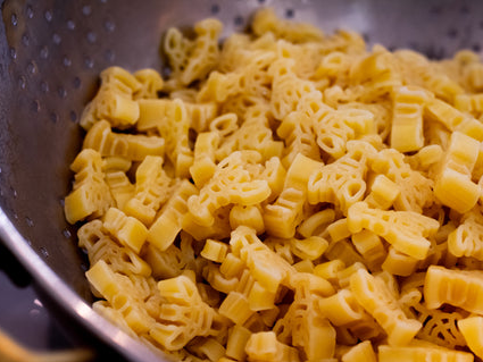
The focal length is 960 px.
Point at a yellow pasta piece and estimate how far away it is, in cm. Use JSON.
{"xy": [394, 227], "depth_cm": 28.2}
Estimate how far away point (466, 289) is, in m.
0.27
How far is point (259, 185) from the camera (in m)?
0.29
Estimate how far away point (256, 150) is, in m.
0.32
